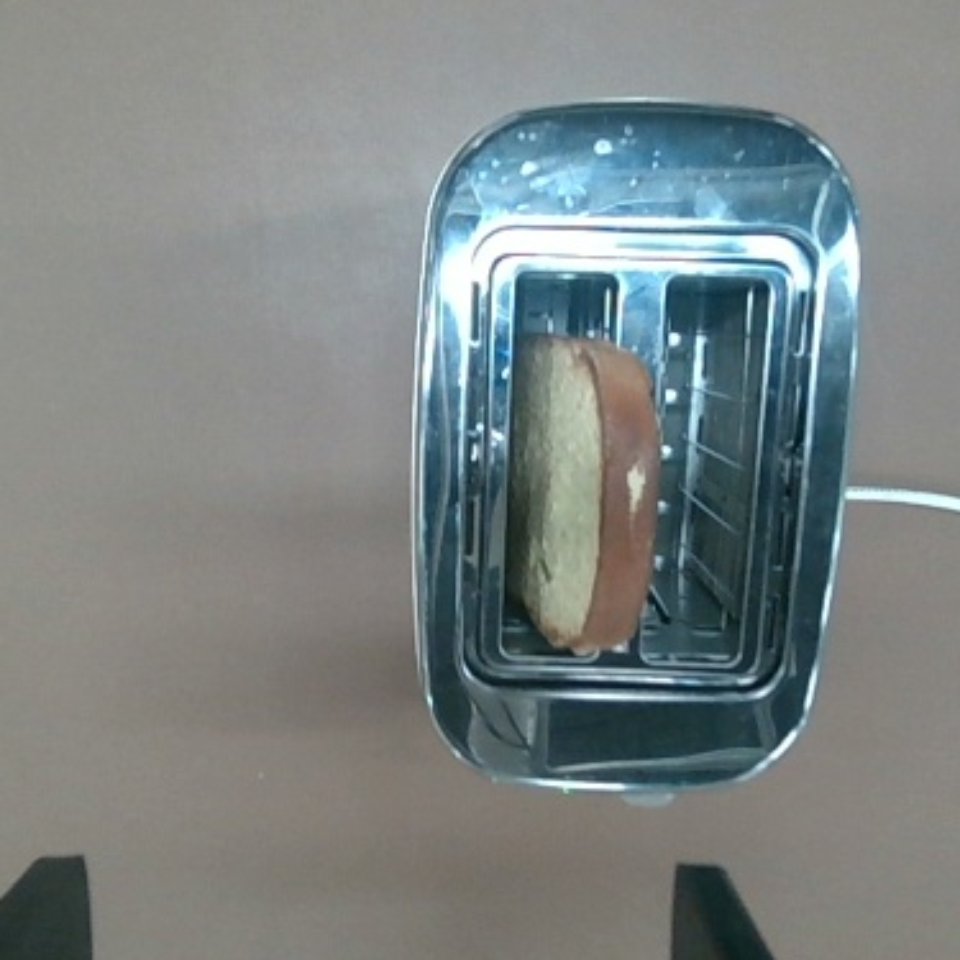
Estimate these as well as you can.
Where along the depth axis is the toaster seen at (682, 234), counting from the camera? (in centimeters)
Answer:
33.3 centimeters
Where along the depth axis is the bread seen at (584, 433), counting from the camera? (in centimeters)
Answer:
31.9 centimeters
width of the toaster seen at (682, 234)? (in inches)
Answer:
6.0 inches
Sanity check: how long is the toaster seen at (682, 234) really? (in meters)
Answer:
0.245 meters
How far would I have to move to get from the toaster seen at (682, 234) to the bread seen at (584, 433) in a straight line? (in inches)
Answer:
3.1 inches
